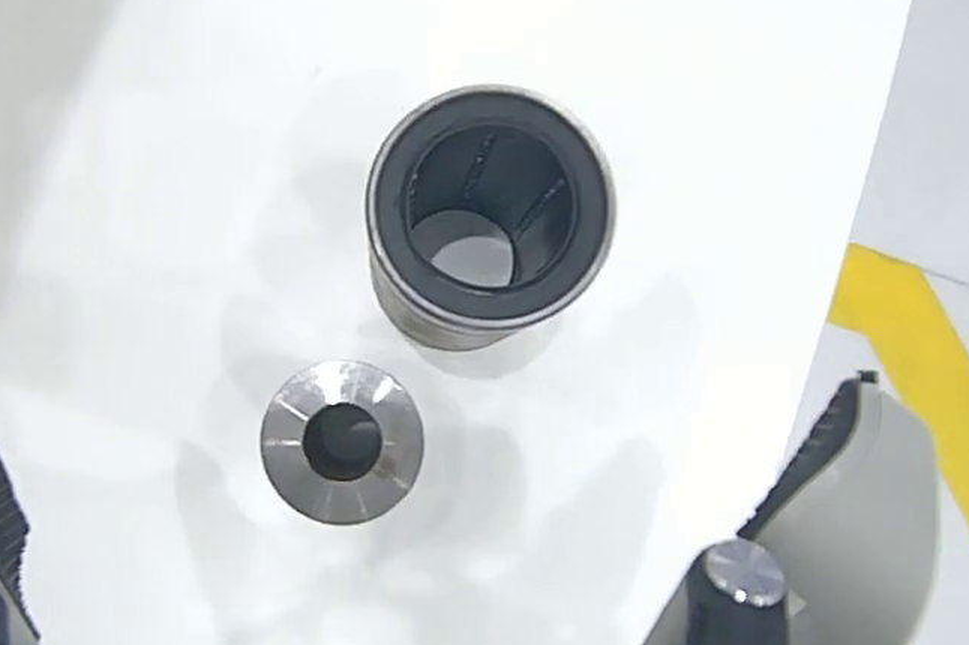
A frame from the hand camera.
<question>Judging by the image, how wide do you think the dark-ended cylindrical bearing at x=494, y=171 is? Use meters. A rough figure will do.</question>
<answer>Somewhere near 0.05 meters.</answer>
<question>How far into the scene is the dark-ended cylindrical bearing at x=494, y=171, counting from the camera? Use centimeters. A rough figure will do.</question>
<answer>It's roughly 18 centimeters from the lens.</answer>
